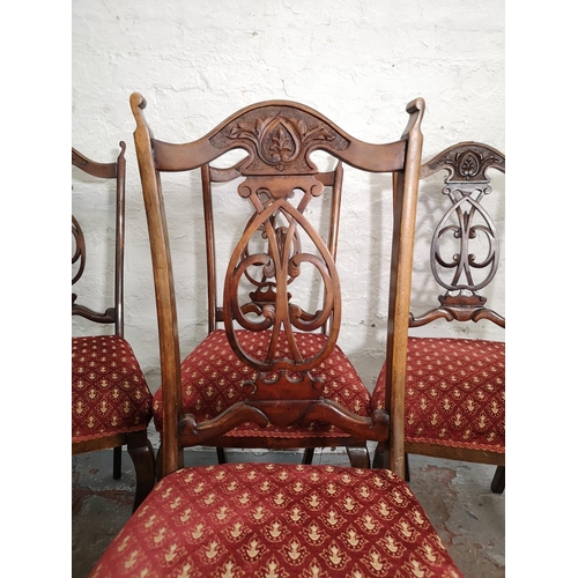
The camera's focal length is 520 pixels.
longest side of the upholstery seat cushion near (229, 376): 0.430 m.
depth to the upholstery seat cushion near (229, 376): 1.065 m.
